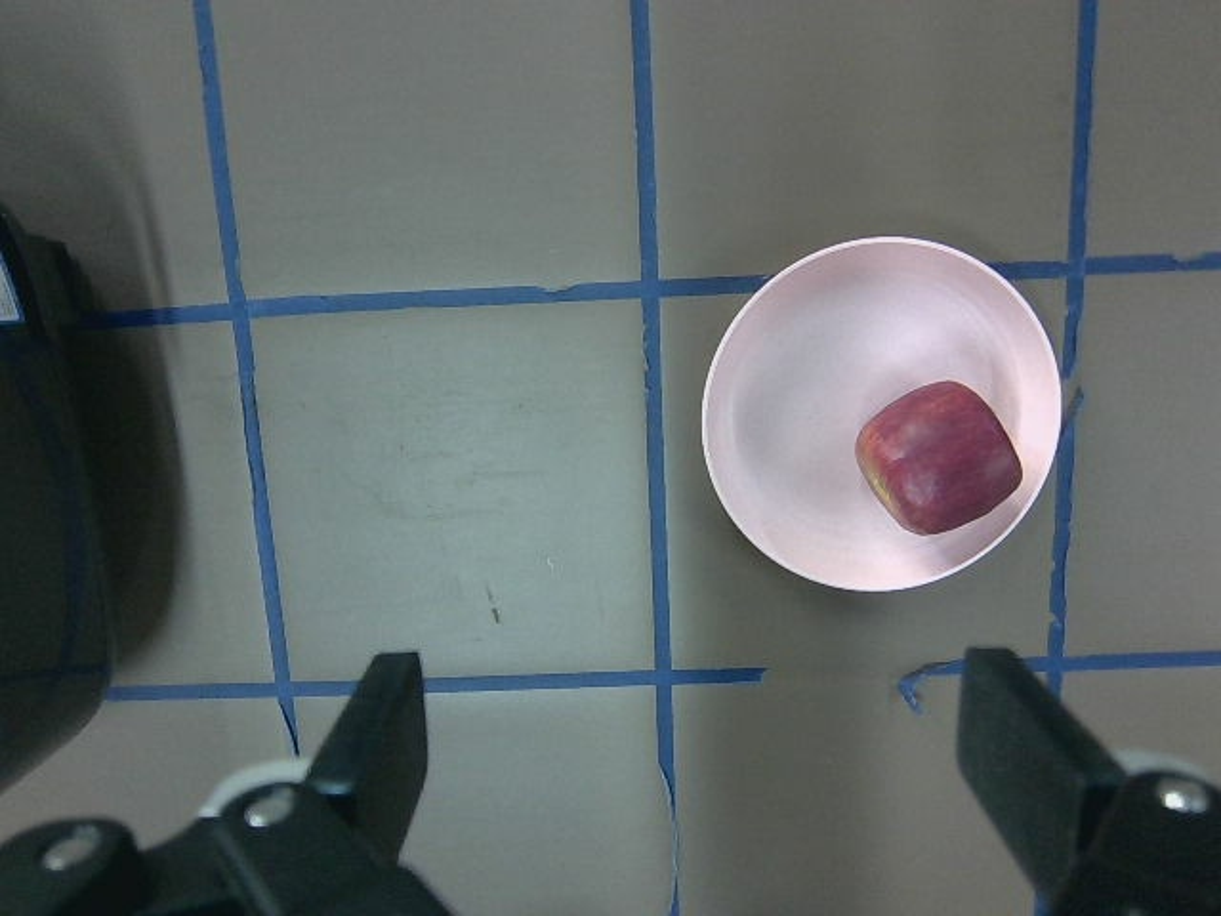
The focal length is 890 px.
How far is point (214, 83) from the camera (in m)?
0.483
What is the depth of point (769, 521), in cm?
50.8
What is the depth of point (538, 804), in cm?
56.1
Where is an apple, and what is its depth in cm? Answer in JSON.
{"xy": [939, 458], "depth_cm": 43.6}
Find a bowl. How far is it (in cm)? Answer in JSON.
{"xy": [870, 319], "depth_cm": 49.3}
